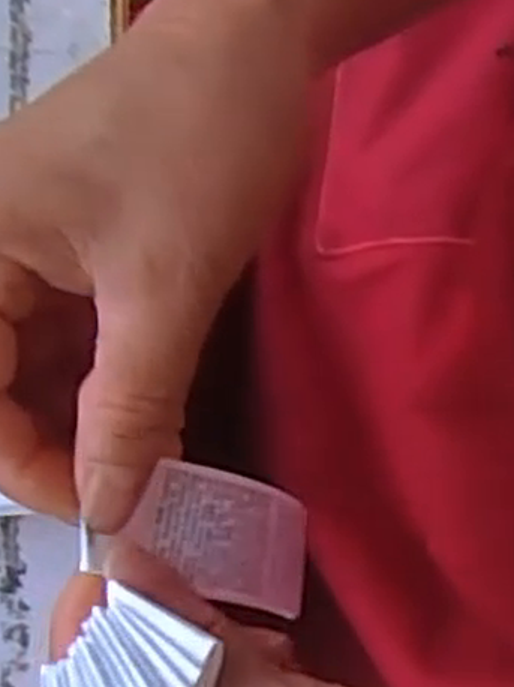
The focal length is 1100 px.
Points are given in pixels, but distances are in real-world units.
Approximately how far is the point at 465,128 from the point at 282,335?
0.319ft

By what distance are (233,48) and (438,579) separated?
0.194 m

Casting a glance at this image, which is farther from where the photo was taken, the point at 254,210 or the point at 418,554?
the point at 418,554

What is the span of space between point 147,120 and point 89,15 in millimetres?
164

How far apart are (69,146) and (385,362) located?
17.3cm

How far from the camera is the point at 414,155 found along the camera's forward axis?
38.3 cm

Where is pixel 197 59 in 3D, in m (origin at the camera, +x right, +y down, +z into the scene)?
(-0.013, -0.061, 0.238)

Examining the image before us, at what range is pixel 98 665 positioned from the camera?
22.9cm

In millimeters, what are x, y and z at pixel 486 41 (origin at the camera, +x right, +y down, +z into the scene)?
(77, -101, 374)

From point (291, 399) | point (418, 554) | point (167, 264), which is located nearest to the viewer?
point (167, 264)

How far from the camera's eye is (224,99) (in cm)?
23.8

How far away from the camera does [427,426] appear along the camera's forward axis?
1.177 feet

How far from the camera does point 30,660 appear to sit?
0.325m

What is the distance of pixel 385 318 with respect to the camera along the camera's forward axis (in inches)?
15.04

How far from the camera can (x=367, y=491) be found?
0.374 meters

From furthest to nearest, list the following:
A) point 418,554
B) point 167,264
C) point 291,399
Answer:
point 291,399, point 418,554, point 167,264

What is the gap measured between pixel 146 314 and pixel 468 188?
0.562 feet

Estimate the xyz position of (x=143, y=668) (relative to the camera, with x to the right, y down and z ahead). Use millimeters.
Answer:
(-24, 68, 225)

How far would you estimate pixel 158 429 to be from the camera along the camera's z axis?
242mm

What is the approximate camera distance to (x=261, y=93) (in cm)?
24.1

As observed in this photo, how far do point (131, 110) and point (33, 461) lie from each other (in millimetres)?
80
